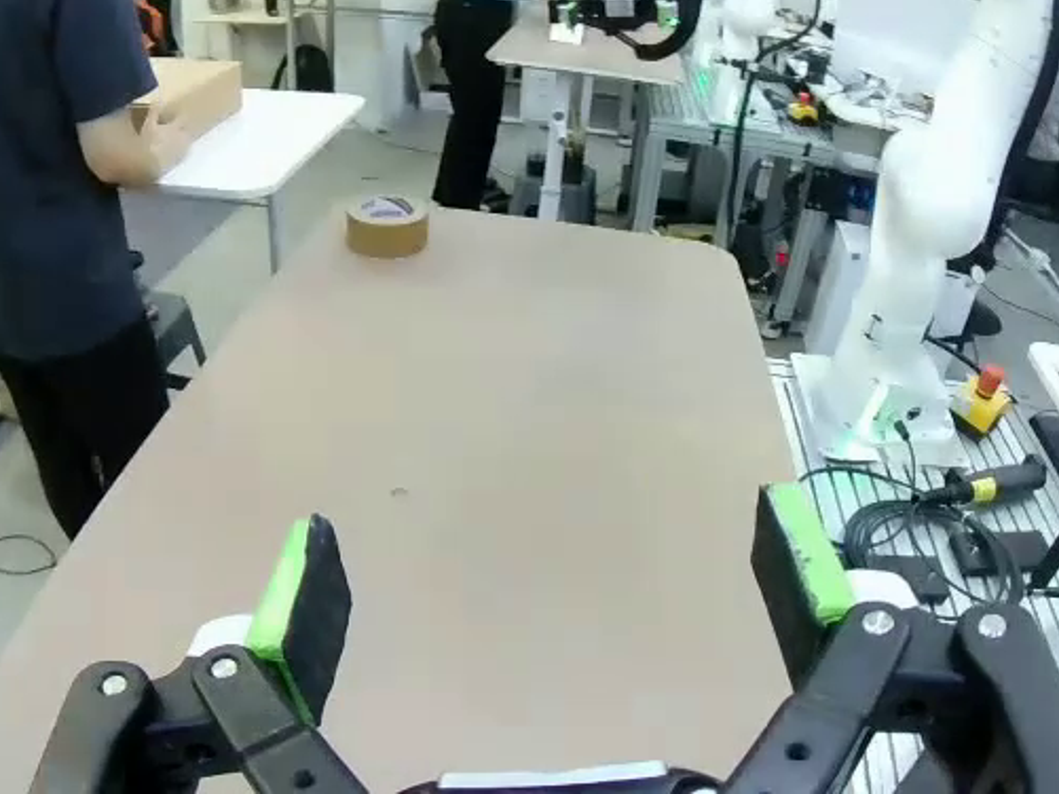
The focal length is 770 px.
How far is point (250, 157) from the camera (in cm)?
129.8
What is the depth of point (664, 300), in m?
0.941
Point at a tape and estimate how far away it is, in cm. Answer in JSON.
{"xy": [385, 224], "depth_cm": 95.7}
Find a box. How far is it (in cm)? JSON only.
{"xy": [197, 91], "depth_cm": 132.5}
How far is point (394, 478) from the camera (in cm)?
63.6
